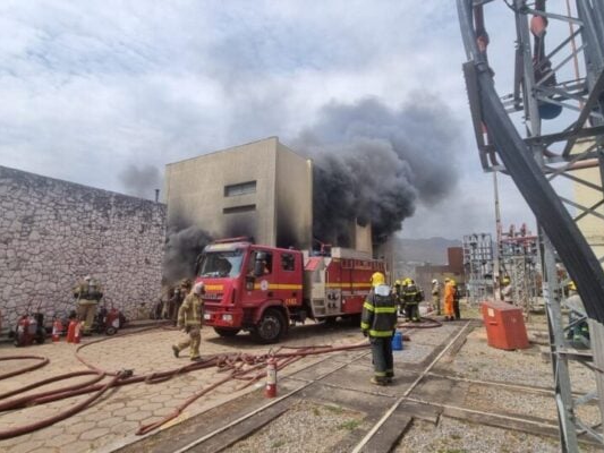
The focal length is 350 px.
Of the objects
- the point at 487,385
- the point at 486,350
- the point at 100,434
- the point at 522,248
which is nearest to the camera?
the point at 100,434

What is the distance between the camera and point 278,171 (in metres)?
19.2

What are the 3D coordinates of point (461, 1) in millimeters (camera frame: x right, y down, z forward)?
(1417, -1993, 3030)

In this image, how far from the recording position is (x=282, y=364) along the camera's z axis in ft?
21.3

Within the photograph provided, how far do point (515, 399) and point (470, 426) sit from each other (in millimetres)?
1311

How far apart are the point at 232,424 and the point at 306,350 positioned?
3.77 meters

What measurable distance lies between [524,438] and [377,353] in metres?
2.14

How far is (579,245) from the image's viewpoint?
2.01 metres

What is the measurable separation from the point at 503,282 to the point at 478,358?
14.0m

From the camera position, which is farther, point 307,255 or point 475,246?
point 475,246

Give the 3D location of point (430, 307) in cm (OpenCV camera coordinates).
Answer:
(694, 440, 1853)

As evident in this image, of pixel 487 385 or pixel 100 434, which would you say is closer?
pixel 100 434

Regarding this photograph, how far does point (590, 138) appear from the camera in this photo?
371 centimetres

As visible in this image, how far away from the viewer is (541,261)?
3.61m

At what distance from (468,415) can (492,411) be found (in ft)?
1.22

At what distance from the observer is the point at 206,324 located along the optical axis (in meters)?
8.08

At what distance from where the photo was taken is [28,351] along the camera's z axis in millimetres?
7567

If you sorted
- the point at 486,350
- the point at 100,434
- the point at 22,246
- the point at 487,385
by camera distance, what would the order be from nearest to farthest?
1. the point at 100,434
2. the point at 487,385
3. the point at 486,350
4. the point at 22,246

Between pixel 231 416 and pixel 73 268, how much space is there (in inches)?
346

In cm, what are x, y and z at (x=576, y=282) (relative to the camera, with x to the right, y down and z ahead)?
(182, 37, 225)

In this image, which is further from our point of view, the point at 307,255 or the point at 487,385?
the point at 307,255

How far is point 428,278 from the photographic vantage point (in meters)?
29.6

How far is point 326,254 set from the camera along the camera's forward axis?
11.5m
